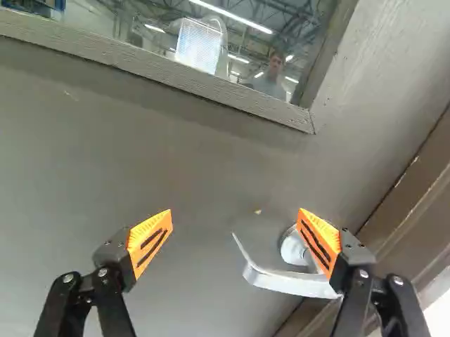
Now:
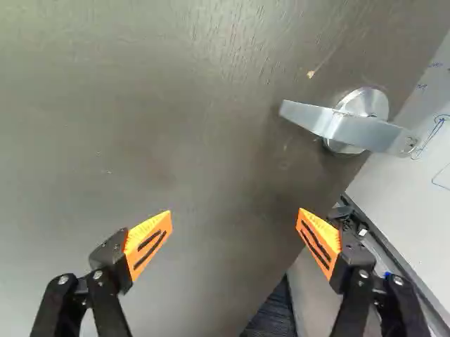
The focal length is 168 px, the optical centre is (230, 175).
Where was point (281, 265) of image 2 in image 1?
hidden
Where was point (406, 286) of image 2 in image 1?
on the gripper
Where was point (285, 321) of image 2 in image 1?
hidden
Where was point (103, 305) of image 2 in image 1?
on the gripper
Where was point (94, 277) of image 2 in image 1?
on the gripper
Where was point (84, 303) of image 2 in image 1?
on the gripper
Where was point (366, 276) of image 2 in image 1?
on the gripper
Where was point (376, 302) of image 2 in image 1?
on the gripper
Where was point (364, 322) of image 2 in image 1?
on the gripper
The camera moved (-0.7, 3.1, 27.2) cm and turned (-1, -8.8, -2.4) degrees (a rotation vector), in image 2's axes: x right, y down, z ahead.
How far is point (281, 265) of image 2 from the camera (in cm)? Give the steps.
Match in image 1: hidden, so can't triangulate
Depth ≈ 35.2 cm
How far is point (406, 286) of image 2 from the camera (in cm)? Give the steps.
Match in image 1: it moves with the camera, so can't triangulate
Depth ≈ 9.4 cm
